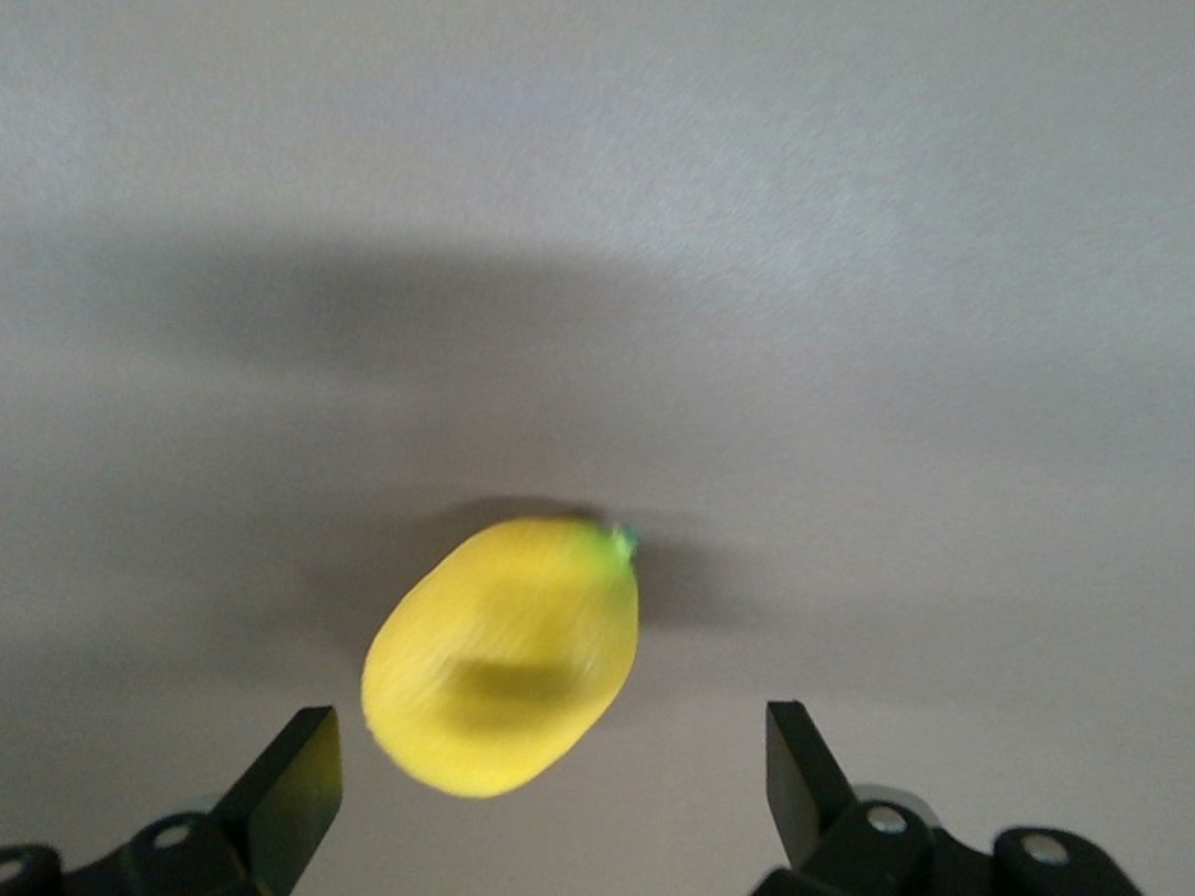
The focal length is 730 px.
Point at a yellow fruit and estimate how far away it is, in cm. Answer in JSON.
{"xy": [505, 654], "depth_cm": 16.9}
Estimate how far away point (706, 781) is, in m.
0.24
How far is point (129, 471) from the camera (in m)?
0.21
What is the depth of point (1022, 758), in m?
0.24
